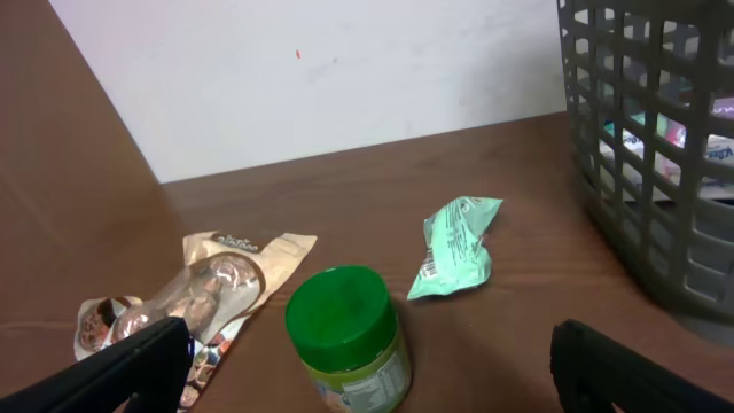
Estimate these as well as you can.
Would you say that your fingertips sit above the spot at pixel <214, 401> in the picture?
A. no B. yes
B.

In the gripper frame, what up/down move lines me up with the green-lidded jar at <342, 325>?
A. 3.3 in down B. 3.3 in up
A.

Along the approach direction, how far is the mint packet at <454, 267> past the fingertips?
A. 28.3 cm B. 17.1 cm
B.

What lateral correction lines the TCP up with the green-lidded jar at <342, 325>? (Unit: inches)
0.6 in to the left

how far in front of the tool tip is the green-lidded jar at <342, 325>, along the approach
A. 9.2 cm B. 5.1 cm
A.

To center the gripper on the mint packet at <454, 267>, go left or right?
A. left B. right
B.

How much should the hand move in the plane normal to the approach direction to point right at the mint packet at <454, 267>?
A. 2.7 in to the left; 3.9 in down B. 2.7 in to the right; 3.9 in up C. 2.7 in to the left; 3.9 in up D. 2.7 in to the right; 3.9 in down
D.

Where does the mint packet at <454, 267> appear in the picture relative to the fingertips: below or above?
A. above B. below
A.

